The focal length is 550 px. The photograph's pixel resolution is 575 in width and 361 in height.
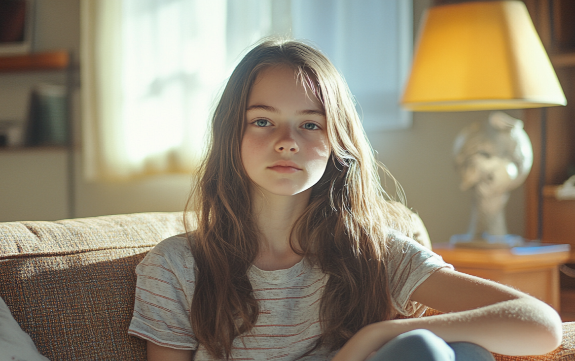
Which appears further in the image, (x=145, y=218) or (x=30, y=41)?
(x=30, y=41)

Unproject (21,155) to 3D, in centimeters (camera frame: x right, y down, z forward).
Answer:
(-136, -13, 284)

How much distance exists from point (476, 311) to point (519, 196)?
160 cm

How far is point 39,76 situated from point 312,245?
2.30 metres

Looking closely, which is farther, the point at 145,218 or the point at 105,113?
the point at 105,113

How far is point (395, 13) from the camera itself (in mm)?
2303

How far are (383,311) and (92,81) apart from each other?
2022mm

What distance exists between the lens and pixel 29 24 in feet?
9.04

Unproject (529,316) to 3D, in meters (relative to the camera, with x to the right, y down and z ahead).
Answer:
(0.35, 0.19, 0.79)

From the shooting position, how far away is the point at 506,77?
1554 mm

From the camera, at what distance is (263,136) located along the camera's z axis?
36.9 inches

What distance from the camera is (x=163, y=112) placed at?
95.2 inches

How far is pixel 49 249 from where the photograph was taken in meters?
0.94

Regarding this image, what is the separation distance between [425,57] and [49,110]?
6.14ft

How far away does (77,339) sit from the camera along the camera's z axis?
876 millimetres

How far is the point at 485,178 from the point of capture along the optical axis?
167cm

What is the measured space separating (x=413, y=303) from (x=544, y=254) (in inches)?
32.4

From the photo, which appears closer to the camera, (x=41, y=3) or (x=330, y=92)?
(x=330, y=92)

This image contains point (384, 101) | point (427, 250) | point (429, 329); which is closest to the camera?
point (429, 329)

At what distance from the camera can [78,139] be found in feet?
9.05

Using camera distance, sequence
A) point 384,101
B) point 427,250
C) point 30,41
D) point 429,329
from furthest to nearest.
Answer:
1. point 30,41
2. point 384,101
3. point 427,250
4. point 429,329

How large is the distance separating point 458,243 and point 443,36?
634 millimetres

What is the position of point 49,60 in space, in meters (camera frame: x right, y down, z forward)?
(-1.13, -0.57, 2.63)
